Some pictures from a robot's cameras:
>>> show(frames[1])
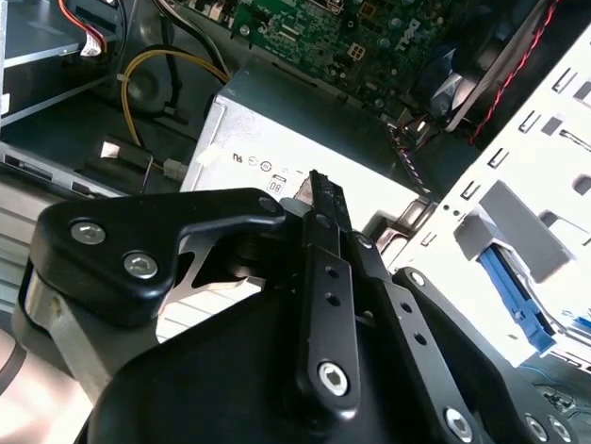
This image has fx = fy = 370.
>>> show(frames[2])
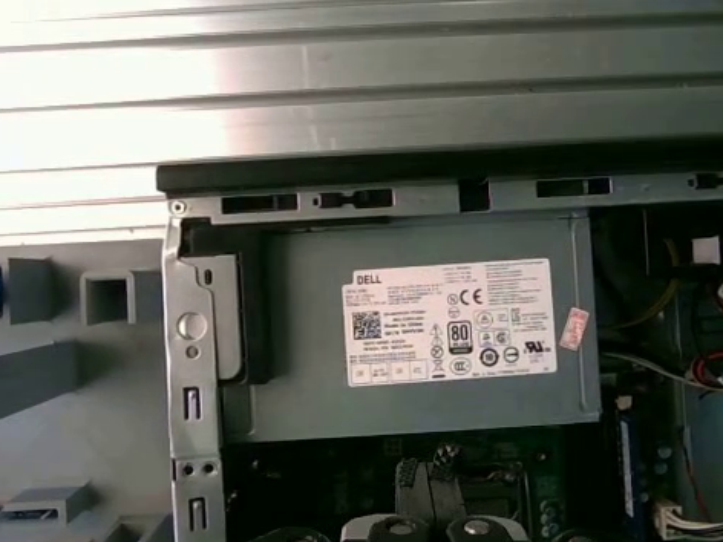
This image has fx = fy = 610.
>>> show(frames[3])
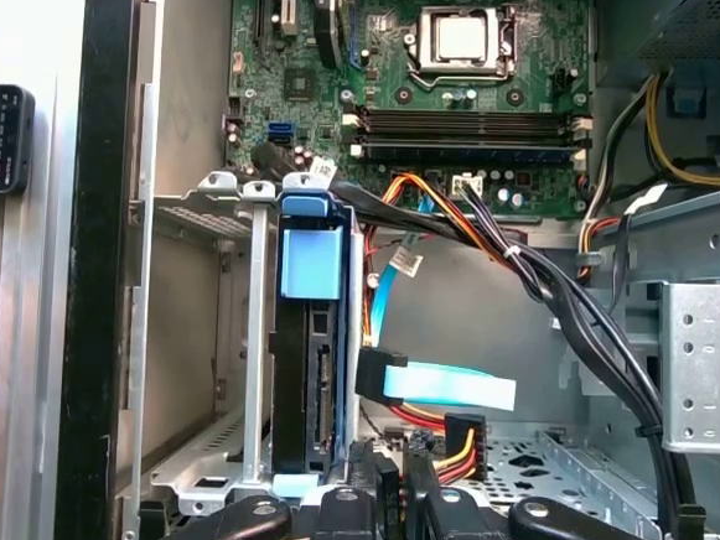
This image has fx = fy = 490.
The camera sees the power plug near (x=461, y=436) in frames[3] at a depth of 0.186 m.
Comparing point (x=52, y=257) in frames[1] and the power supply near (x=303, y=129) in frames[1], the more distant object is the power supply near (x=303, y=129) in frames[1].
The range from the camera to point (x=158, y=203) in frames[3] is 0.200 m.
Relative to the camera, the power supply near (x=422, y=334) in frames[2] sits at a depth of 0.223 m.
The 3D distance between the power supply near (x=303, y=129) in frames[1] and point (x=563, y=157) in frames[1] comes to 0.298 m.
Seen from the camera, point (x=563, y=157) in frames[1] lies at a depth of 0.365 m.
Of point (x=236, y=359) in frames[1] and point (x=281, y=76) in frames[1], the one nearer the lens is point (x=236, y=359) in frames[1].
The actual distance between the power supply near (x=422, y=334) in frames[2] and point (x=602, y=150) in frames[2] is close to 0.092 m.
